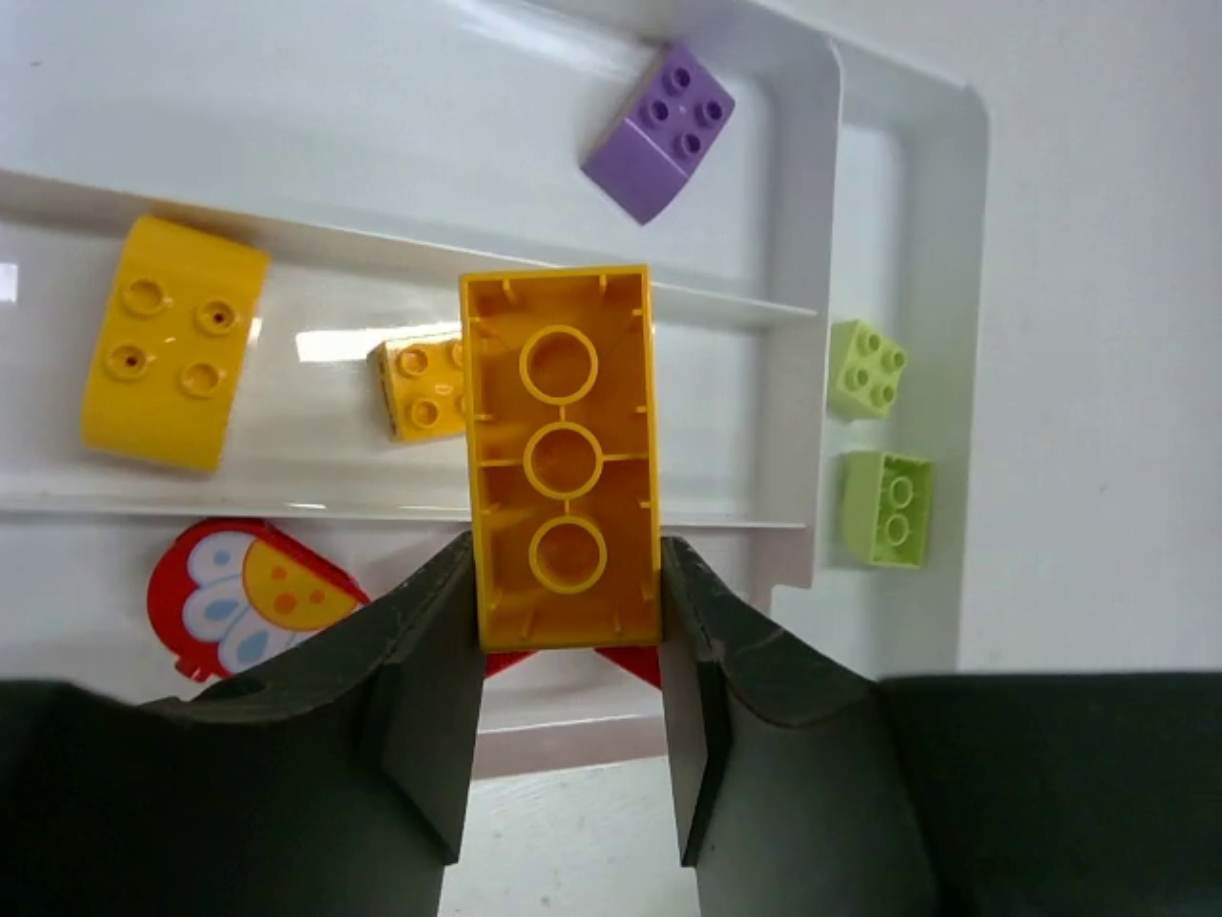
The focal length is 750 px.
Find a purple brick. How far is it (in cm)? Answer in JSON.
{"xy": [646, 157], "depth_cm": 26.1}
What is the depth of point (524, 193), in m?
0.261
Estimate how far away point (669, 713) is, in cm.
12.3
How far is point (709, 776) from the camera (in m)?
0.081
